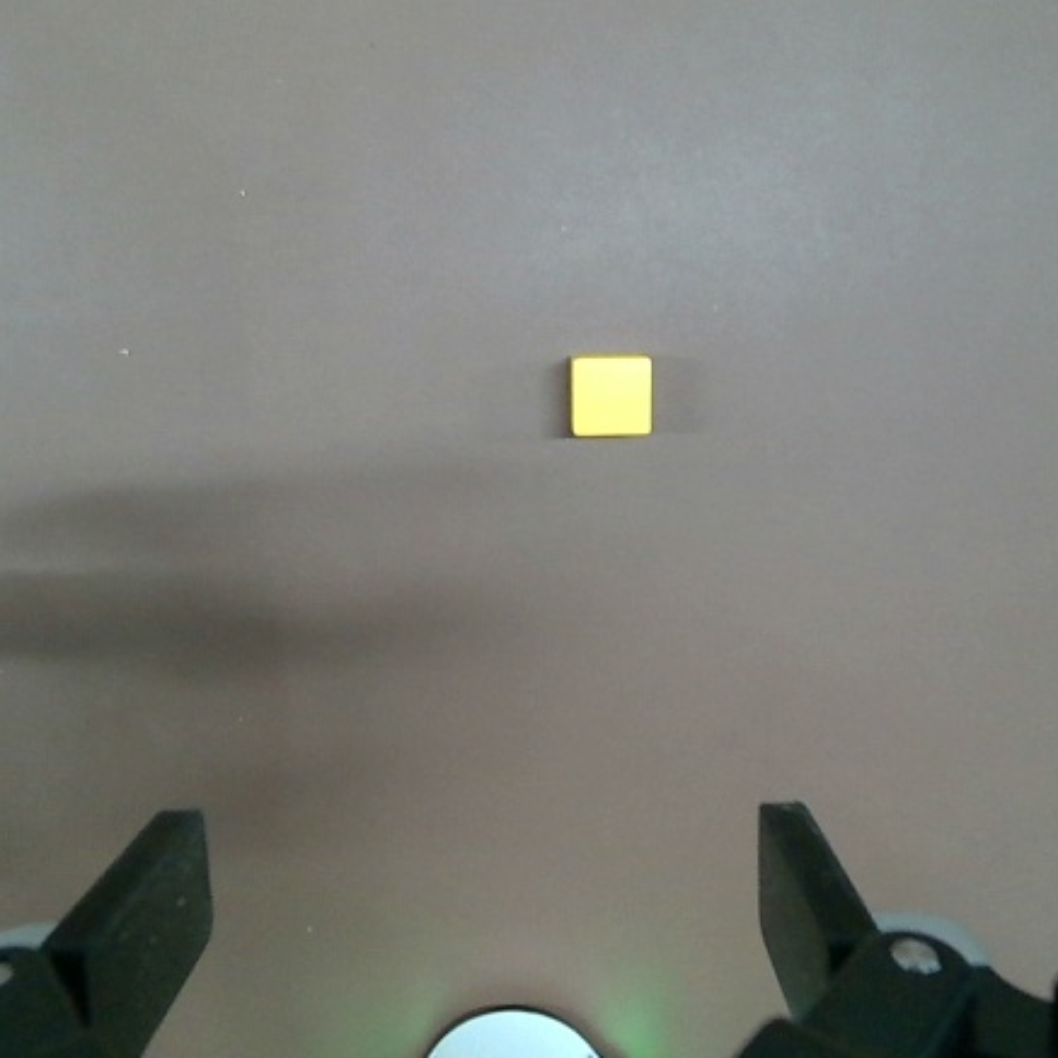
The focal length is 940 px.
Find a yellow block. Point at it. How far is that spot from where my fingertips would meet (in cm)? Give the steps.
Where the fingertips would meet: pixel (484, 821), depth ≈ 16.4 cm
Yellow block: pixel (613, 386), depth ≈ 63.1 cm
Forward = object depth - fingertip depth = 63.1 - 16.4 = 46.7 cm
Right of the fingertips ≈ 5.6 cm
Down from the fingertips ≈ -12.3 cm
Straight-line distance = √(forward² + right² + down²) = √(46.7² + 5.6² + (-12.3)²) = 48.6 cm
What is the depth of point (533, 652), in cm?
68.9
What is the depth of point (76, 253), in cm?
63.8
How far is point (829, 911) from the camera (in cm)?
11.6
